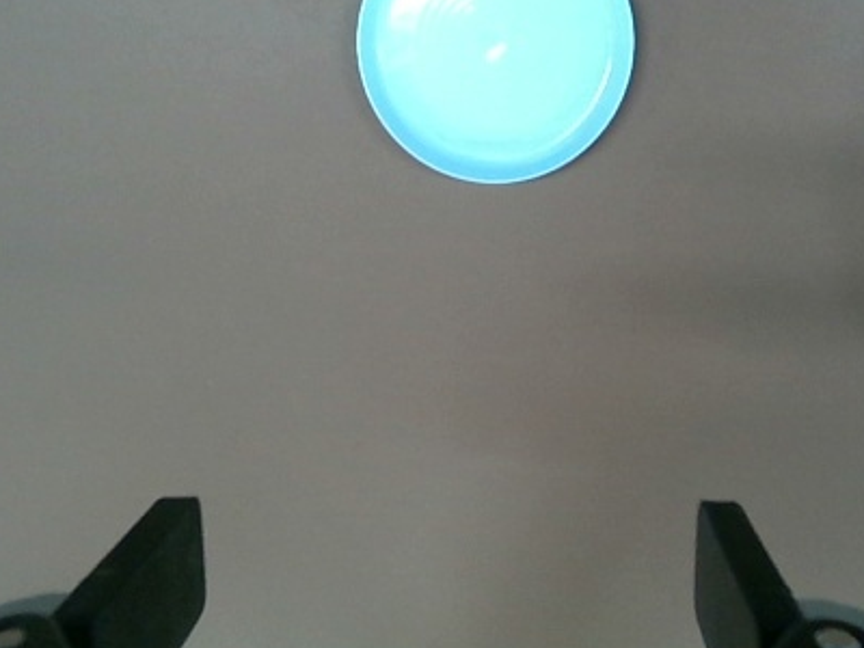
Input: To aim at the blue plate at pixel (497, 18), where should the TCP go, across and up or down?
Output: Jog 0.7 centimeters right and 17.0 centimeters up.
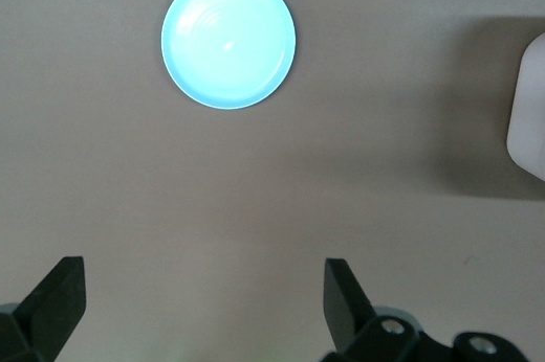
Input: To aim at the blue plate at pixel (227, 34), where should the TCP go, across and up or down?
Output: Jog 0.7 centimeters right and 15.7 centimeters up.
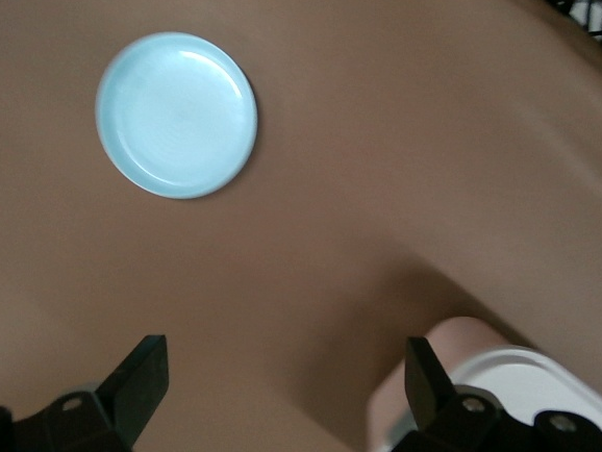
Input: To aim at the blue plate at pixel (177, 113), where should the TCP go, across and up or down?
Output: Jog 14.8 centimeters left and 14.4 centimeters up.
